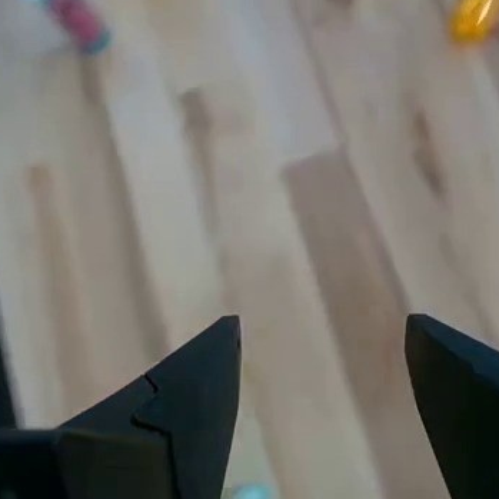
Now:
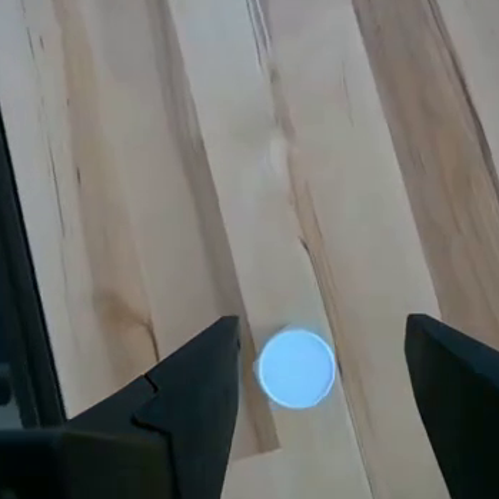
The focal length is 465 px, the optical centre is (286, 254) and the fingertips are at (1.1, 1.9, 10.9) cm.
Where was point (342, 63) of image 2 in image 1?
[280, 250]
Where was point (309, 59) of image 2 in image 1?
[252, 246]
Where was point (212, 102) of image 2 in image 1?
[170, 287]
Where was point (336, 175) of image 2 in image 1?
[277, 347]
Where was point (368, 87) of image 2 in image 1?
[304, 270]
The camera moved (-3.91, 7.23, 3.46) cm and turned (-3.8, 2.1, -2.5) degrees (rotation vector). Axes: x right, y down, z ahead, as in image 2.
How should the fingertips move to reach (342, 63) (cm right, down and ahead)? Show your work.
Match in image 1: (280, 250)
Lens distortion: small
With the camera's turn undone = (280, 250) rotated by (3.8, -2.1, 2.5) degrees = (264, 218)
Parallax in y = 218 − 63 = 155 px
Pixels from centre = 218 − 254 = -36 px
Depth = (focal length × move down − pixels from centre × move ahead) / parallax = (465 × 7.23 − (-36) × 3.46) / 155 = (3361.95 − (-124.56)) / 155 = 3486.51 / 155 = 22.5 cm
Right of the camera = (x − centre x) × depth / focal length = (342 − 286) × 22.5 / 465 = 2.7 cm
Down from the camera = (y − centre y) × depth / focal length = (63 − 254) × 22.5 / 465 = -9.2 cm
Offset = (right, down, depth) − fingertips = (2.7, -9.2, 22.5) − (1.1, 1.9, 10.9) = (1.6, -11.1, 11.6) cm
Between the fingers? no
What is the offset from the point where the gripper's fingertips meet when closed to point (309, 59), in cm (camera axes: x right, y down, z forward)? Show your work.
Match in image 1: (252, 246)
Lens distortion: small
With the camera's turn undone = (252, 246) rotated by (3.8, -2.1, 2.5) degrees = (236, 213)
Parallax in y = 213 − 59 = 154 px
Pixels from centre = 213 − 254 = -41 px
Depth = (focal length × move down − pixels from centre × move ahead) / parallax = (465 × 7.23 − (-41) × 3.46) / 154 = (3361.95 − (-141.86)) / 154 = 3503.81 / 154 = 22.8 cm
Right of the camera = (x − centre x) × depth / focal length = (309 − 286) × 22.8 / 465 = 1.1 cm
Down from the camera = (y − centre y) × depth / focal length = (59 − 254) × 22.8 / 465 = -9.6 cm
Offset = (right, down, depth) − fingertips = (1.1, -9.6, 22.8) − (1.1, 1.9, 10.9) = (0.0, -11.5, 11.9) cm
Between the fingers? no
